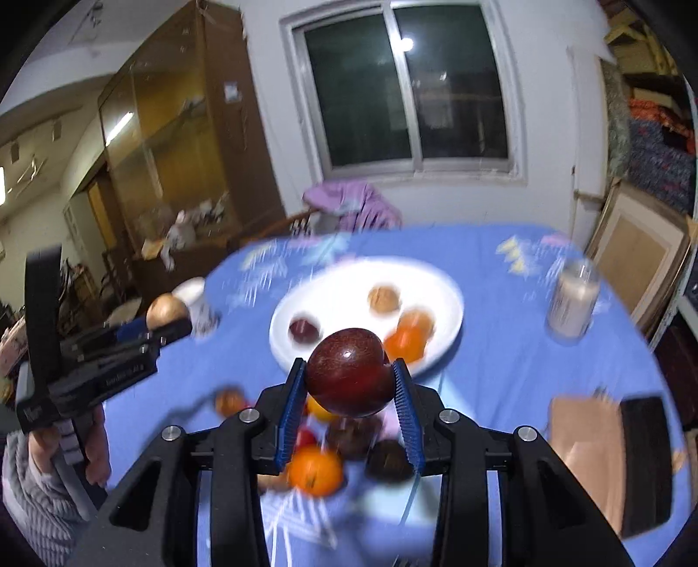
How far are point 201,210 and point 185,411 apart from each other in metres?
1.597

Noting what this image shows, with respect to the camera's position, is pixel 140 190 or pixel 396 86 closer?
pixel 396 86

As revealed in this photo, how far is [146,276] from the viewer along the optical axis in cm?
140.3

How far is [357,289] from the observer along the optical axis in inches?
17.06

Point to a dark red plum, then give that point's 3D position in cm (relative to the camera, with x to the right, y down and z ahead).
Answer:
(349,371), at (0.0, 2.9, 10.2)

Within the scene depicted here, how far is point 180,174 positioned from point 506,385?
1776mm

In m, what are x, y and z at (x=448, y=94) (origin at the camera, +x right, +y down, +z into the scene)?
(0.503, -1.046, 1.026)

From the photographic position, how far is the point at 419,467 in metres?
0.063

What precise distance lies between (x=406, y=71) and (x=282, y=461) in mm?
1552

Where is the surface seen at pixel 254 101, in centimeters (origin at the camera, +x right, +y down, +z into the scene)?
(-52.9, -107.3, 111.4)

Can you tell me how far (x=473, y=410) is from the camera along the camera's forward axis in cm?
23.3

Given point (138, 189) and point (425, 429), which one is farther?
point (138, 189)

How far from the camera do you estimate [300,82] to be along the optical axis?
1.125 metres

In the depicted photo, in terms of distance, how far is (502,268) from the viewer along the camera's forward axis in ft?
1.372

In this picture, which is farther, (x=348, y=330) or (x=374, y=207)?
(x=374, y=207)

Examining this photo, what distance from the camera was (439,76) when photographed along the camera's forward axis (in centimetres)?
97.5

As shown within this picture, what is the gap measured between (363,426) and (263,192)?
4.597 ft

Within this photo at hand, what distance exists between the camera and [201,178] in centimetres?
126.4
